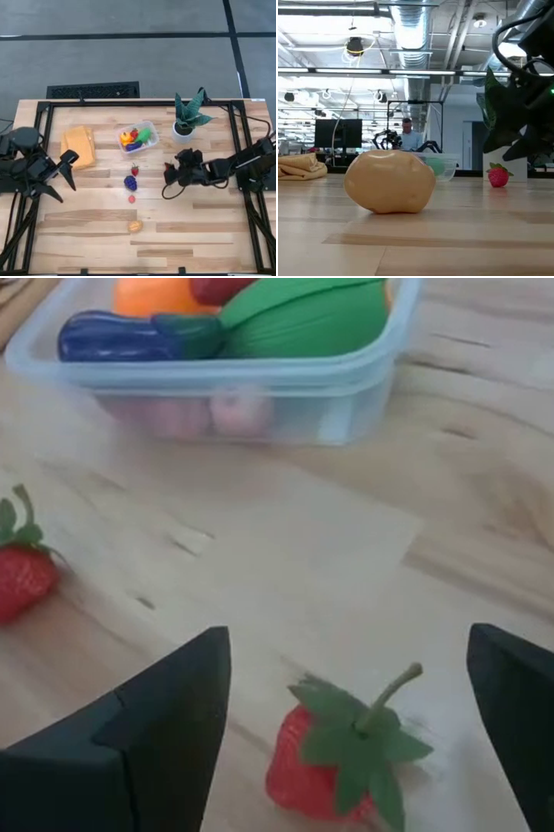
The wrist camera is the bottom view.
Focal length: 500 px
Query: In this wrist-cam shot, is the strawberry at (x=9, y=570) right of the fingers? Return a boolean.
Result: false
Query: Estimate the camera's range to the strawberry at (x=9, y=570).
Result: 18.7 centimetres
